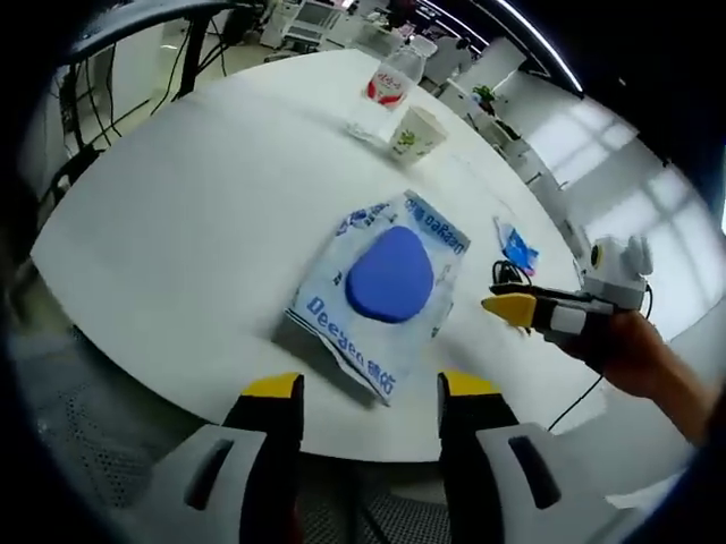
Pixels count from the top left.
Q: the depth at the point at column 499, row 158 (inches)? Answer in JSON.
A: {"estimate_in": 36.1}
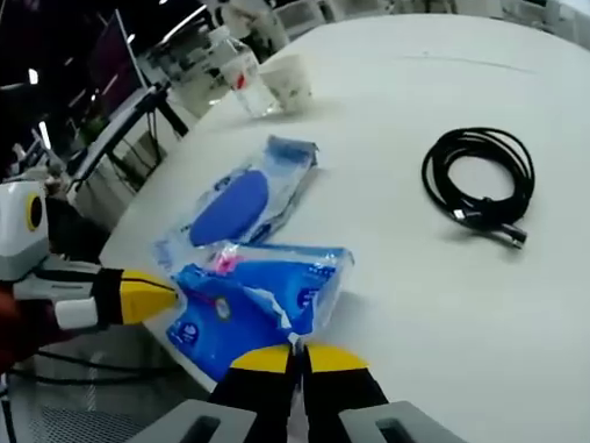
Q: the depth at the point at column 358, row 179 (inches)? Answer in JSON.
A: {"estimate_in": 9.0}
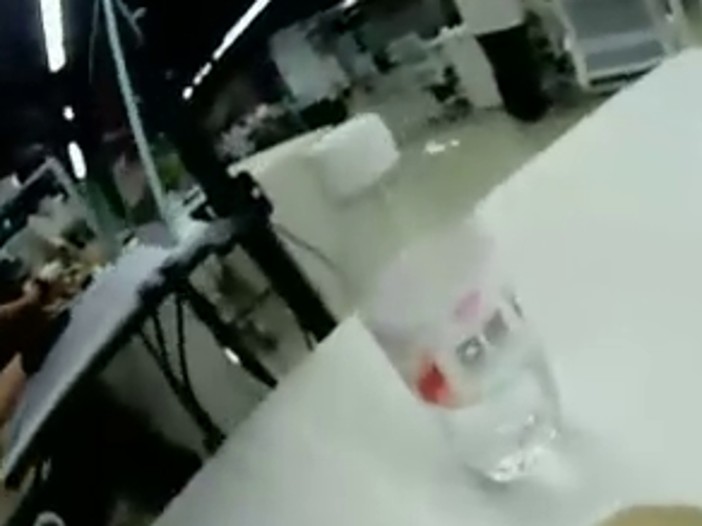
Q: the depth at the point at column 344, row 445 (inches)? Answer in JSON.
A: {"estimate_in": 12.7}
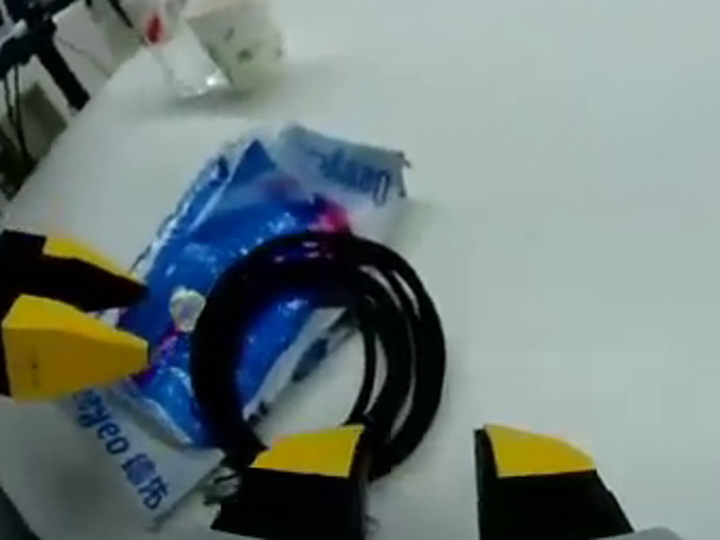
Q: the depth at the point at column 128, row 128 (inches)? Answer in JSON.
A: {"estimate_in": 15.4}
